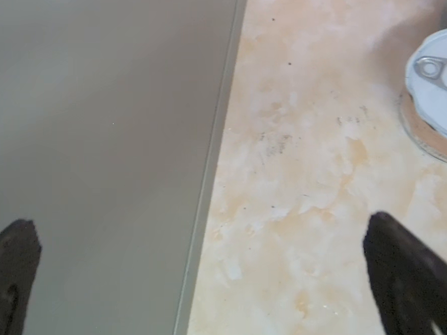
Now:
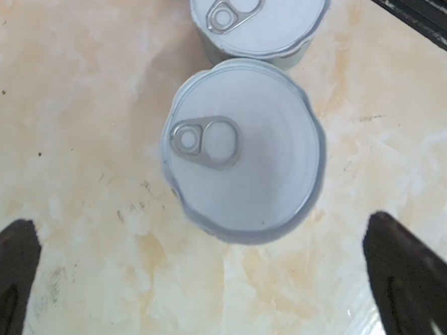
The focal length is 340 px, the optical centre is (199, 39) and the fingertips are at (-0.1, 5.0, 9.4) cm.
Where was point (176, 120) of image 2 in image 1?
[422, 55]
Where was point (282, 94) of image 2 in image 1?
out of view
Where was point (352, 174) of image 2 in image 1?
out of view
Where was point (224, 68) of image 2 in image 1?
out of view
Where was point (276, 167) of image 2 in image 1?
out of view
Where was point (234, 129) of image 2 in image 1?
out of view
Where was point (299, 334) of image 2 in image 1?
out of view
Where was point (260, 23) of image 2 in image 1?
out of view
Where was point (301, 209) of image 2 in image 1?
out of view
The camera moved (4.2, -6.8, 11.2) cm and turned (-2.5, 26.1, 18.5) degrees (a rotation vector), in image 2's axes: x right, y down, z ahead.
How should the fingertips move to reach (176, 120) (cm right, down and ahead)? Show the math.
Match in image 1: (422, 55)
Lens distortion: small
Corrected for the turn = (422, 55) rotated by (2.5, -26.1, -18.5) degrees = (237, 1)
Shift in y = 1 - 120 = -119 px
Pixels from centre = 1 - 39 = -38 px
Depth = (focal length * move down - pixels from centre * move ahead) / shift = (340 * (-6.8) - (-38) * 11.2) / (-119) = (-2312 - (-425.6)) / (-119) = -1886.4 / (-119) = 15.9 cm
Right of the camera ≈ -1.1 cm
Down from the camera ≈ 3.5 cm
From the fingertips = (right, down, depth) - fingertips = (-1.1, 3.5, 15.9) - (-0.1, 5.0, 9.4) = (-1.0, -1.5, 6.5) cm
Between the fingers? no
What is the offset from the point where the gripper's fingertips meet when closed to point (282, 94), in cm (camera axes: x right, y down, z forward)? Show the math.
Match in image 1: out of view, so can't triangulate
Estimated depth ≈ 15.9 cm
Right of the camera ≈ 3.9 cm
Down from the camera ≈ 2.4 cm
From the fingertips = (right, down, depth) - fingertips = (3.9, 2.4, 15.9) - (-0.1, 5.0, 9.4) = (4.0, -2.6, 6.5) cm
Between the fingers? no
